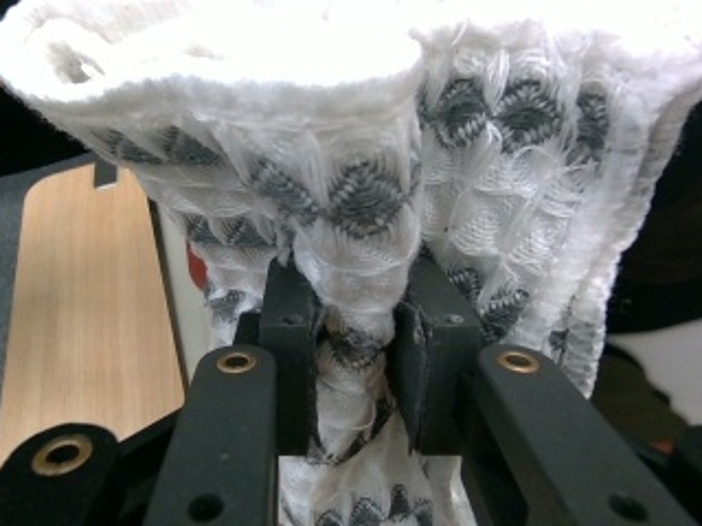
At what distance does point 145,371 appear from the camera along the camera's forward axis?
0.298 metres

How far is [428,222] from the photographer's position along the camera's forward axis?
0.088 metres

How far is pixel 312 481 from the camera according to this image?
9.4 centimetres

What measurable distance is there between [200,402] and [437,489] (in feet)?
0.203

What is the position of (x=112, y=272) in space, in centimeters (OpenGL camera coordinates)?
(-18.0, -0.7, -34.5)

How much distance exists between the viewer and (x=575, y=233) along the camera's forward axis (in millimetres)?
83

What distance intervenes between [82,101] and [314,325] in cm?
4.7

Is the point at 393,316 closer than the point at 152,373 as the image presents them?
Yes

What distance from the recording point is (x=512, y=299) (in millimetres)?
90

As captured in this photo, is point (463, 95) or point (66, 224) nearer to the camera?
point (463, 95)

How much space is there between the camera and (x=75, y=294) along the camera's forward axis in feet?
1.098

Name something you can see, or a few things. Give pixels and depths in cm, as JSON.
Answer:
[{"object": "white cloth", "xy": [341, 220], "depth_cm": 7.0}]

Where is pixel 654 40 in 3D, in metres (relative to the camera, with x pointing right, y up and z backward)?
(0.042, 0.031, -0.070)

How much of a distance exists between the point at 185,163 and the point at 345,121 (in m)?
0.026

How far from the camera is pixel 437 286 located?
8.4cm

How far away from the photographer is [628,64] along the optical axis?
0.072m

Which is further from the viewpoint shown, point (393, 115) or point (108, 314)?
point (108, 314)

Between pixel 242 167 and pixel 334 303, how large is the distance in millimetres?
27
